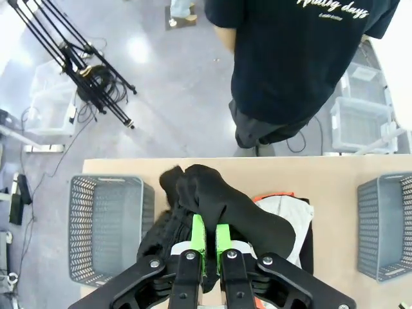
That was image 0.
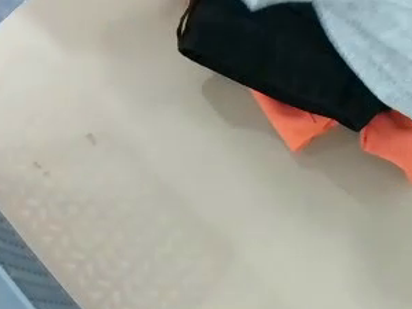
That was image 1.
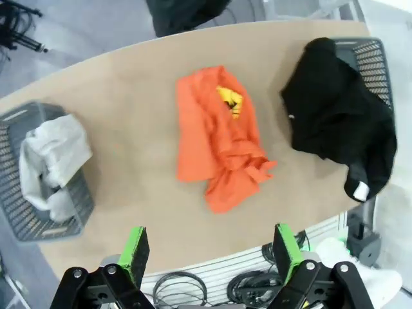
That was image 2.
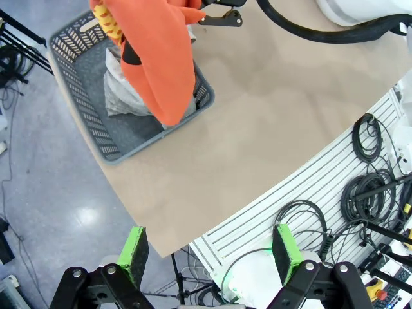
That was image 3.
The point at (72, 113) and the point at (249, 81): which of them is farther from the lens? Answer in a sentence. Of the point at (72, 113) and the point at (249, 81), the camera is farther from the point at (249, 81).
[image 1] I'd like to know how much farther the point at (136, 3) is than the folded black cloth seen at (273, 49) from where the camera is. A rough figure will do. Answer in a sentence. The difference in camera distance, the point at (136, 3) minus the folded black cloth seen at (273, 49), is 0.1 metres.
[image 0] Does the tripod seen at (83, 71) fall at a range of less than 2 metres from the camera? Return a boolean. true
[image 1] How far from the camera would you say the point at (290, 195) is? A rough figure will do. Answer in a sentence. The estimated depth of the point at (290, 195) from the camera is 0.4 metres.
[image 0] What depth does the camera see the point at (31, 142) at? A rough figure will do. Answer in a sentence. The point at (31, 142) sits 1.5 metres from the camera.
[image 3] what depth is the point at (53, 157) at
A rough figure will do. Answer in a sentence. In camera coordinates, the point at (53, 157) has a depth of 1.3 metres.
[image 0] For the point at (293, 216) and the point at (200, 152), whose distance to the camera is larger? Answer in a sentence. Between the point at (293, 216) and the point at (200, 152), the greater distance from the camera belongs to the point at (200, 152).
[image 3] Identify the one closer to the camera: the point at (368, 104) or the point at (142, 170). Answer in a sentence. Checking the point at (368, 104) against the point at (142, 170), the one with less depth is the point at (142, 170).
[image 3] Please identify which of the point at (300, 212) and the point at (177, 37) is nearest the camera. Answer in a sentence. Between the point at (300, 212) and the point at (177, 37), the one closer to the camera is the point at (177, 37).
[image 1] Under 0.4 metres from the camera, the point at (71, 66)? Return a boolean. false
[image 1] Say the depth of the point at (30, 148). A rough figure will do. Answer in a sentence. The camera sees the point at (30, 148) at a depth of 0.5 metres.
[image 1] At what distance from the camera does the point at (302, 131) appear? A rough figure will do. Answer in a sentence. Relative to the camera, the point at (302, 131) sits at a depth of 0.4 metres.
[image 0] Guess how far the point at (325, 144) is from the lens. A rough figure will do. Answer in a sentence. The estimated depth of the point at (325, 144) from the camera is 1.5 metres.
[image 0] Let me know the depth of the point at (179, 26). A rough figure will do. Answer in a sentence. The distance between the lens and the point at (179, 26) is 1.9 metres.
